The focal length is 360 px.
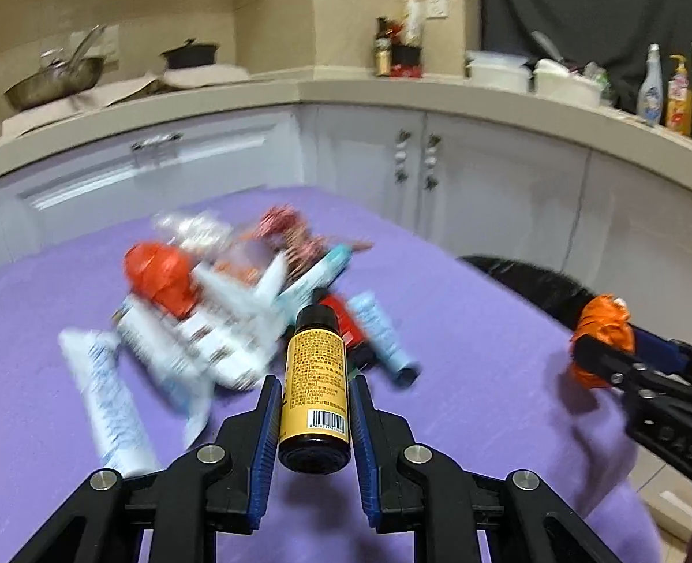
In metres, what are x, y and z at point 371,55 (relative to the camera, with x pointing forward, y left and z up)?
(1.073, -0.107, 0.798)

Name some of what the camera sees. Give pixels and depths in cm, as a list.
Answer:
- bin (523, 279): 49.3 cm
- yellow-labelled bottle (315, 389): 11.2 cm

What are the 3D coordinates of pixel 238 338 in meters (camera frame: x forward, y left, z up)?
(0.222, 0.070, -0.037)

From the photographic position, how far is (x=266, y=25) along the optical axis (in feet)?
3.315

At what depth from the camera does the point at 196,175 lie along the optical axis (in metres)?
0.777

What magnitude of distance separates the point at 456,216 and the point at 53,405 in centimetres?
72.3

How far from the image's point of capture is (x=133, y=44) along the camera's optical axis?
2.942ft

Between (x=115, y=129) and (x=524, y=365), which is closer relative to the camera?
(x=524, y=365)

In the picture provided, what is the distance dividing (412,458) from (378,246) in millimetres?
280

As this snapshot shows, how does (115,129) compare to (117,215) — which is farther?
(117,215)

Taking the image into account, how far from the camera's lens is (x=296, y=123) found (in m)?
0.923

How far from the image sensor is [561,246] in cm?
56.1

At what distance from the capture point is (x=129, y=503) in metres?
0.058

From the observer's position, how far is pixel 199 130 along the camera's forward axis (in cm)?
73.5

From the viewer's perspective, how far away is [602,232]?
489mm

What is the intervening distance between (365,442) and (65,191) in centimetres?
79.3

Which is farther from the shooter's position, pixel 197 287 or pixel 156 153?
pixel 156 153

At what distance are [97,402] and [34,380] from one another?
0.106 m
